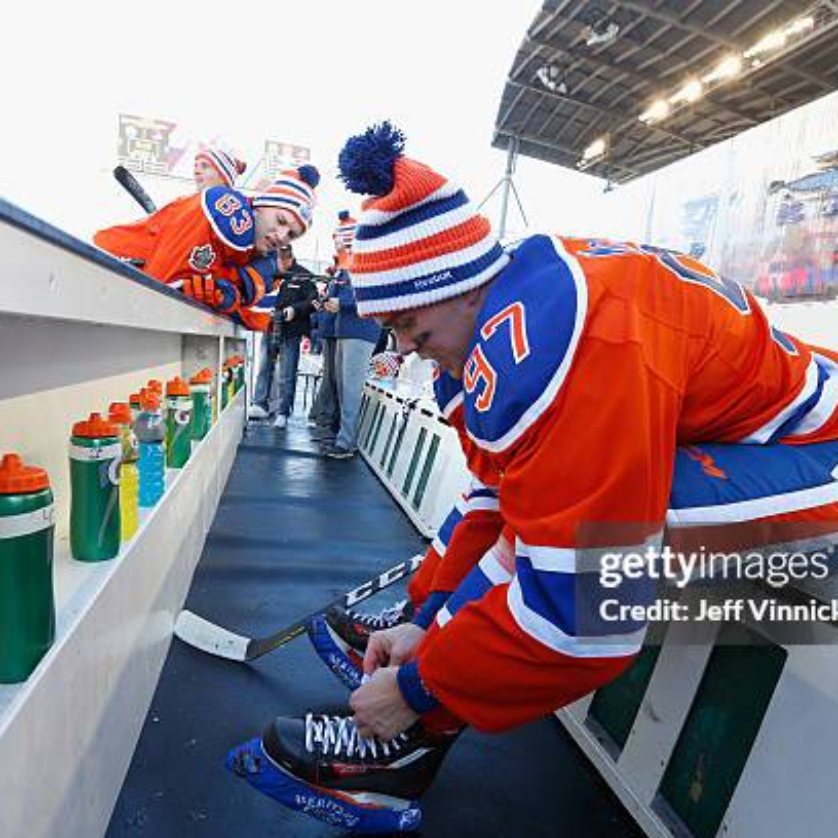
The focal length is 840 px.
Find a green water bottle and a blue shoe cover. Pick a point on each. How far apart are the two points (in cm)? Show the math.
Green water bottle: at (11, 569), depth ≈ 97.5 cm
Blue shoe cover: at (319, 797), depth ≈ 132.8 cm
Offset across the image ≈ 51.2 cm
Depth offset = 132.8 − 97.5 = 35.3 cm
Total distance = √(offset across the image² + depth offset²) = √(51.2² + 35.3²) = 62.2 cm
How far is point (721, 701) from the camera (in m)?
1.311
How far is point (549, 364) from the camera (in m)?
1.019
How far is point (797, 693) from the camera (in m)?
1.184
